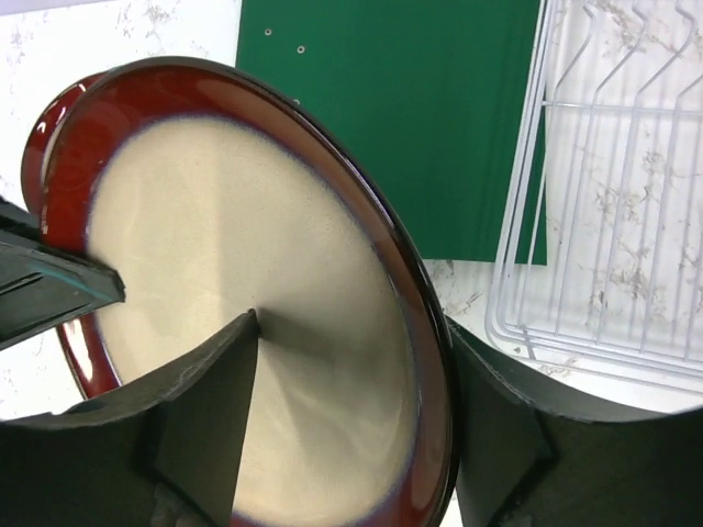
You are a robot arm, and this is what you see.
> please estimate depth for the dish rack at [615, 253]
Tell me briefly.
Close to 35.5 cm.
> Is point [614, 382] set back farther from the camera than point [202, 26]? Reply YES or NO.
NO
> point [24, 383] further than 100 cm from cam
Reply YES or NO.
NO
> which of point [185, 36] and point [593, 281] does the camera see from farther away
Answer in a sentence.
Point [185, 36] is more distant.
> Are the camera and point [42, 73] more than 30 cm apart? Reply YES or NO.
YES
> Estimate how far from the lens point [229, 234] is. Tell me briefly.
Maybe 15.5 cm.
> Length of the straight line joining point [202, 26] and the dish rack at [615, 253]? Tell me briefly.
50.7 cm or so.
